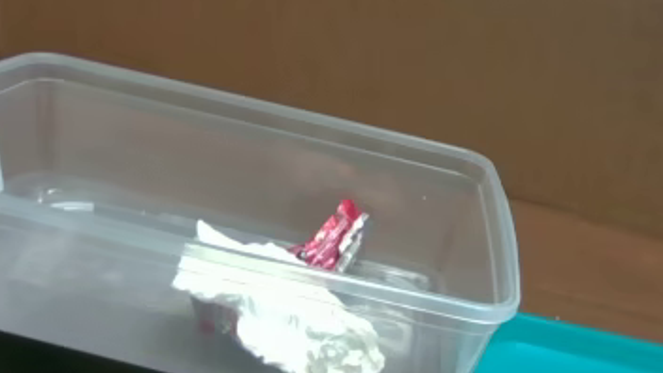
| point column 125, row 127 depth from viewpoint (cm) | 42 |
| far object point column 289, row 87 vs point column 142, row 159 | point column 289, row 87 |
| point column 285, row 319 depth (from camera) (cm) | 28 |
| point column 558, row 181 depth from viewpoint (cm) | 60 |
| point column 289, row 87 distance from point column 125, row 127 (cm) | 23 |
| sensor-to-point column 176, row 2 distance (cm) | 62 |
